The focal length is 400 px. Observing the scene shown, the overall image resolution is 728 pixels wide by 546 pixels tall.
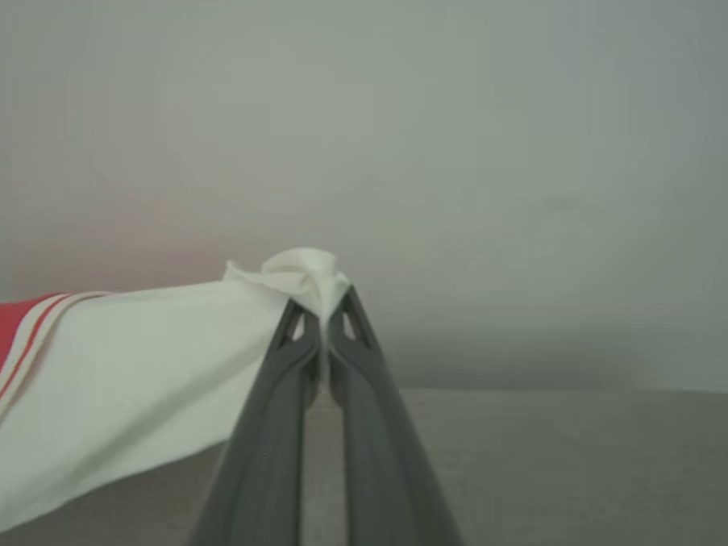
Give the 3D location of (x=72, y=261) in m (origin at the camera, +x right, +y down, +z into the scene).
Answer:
(-0.261, -0.010, 0.322)

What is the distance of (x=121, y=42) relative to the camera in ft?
0.70

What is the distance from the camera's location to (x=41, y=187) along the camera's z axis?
27.2cm

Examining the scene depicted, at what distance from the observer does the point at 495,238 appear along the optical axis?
1.095 feet

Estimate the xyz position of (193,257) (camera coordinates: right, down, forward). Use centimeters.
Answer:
(-14.8, -1.4, 32.7)

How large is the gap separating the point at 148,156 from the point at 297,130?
0.357ft

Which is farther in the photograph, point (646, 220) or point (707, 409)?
point (646, 220)

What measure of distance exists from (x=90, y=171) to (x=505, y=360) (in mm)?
431

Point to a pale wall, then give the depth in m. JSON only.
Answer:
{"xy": [531, 142], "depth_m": 0.279}

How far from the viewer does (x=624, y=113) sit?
0.883ft

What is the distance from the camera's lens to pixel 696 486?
231mm

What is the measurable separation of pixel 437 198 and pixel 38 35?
28.0 cm

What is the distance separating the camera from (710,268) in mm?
371

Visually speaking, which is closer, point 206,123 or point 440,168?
point 206,123

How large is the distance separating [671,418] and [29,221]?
49.3 centimetres

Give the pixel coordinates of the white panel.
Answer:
(127, 383)

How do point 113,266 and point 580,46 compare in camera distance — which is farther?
point 113,266

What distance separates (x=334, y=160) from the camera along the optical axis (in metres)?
0.28

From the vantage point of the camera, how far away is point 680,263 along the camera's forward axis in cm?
36.5
